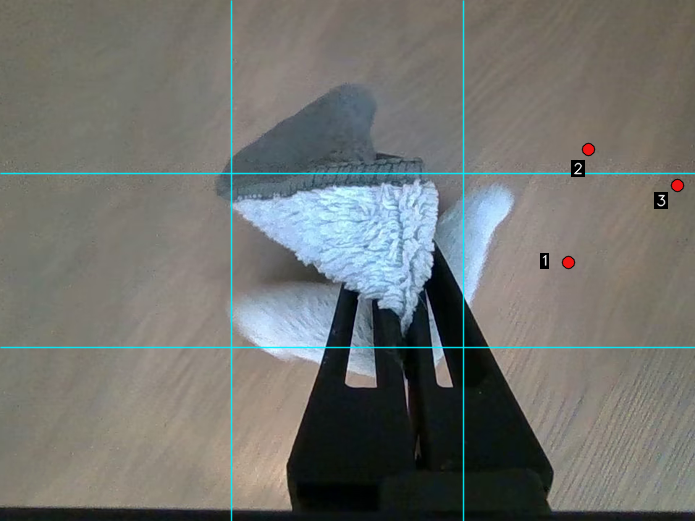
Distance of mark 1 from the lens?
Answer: Approx. 31.1 centimetres.
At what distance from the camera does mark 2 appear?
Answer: Approx. 30.2 centimetres.
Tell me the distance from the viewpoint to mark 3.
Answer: Approx. 30.7 centimetres.
